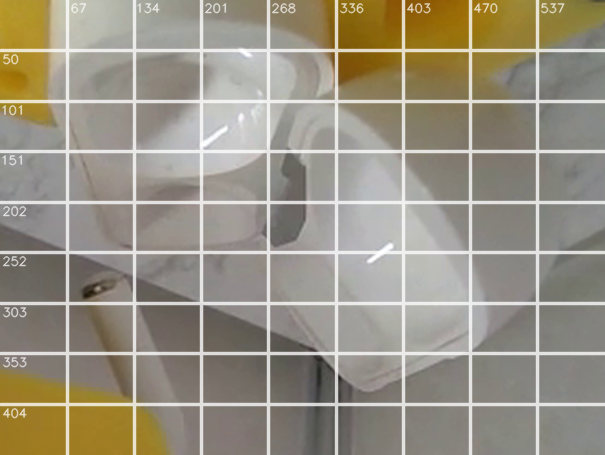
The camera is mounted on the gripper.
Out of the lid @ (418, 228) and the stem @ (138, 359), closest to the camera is the lid.
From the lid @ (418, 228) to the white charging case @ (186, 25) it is 1.0 inches.
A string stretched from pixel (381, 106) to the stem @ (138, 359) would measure 1.8 inches.
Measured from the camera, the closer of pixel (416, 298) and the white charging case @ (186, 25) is the white charging case @ (186, 25).
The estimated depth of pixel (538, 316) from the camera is 28.6 inches.
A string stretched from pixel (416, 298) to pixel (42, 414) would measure 1.4 inches.
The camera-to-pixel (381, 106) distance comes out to 2.6 inches.
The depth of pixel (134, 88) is 2.7 inches.
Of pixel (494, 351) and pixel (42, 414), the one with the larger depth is pixel (494, 351).
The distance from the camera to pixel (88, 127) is 2.7 inches.
